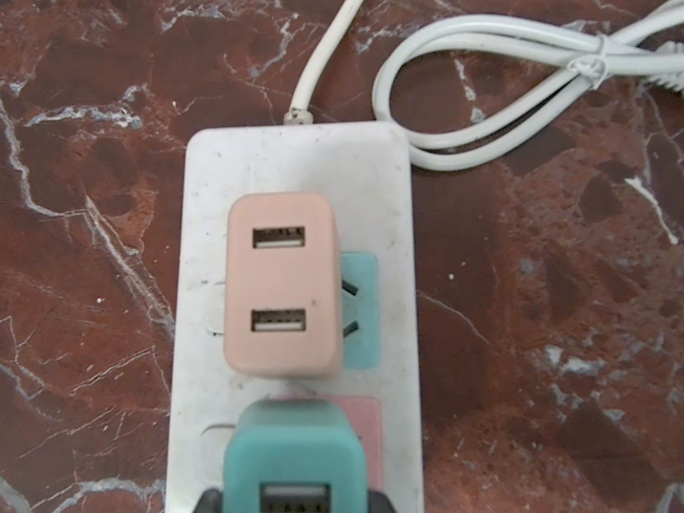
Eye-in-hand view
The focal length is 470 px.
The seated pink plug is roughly 26 millimeters across.
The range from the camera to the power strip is 155 millimeters.
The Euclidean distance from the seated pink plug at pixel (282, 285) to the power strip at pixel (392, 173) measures 68 millimeters.
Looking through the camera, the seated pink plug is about 106 millimeters away.
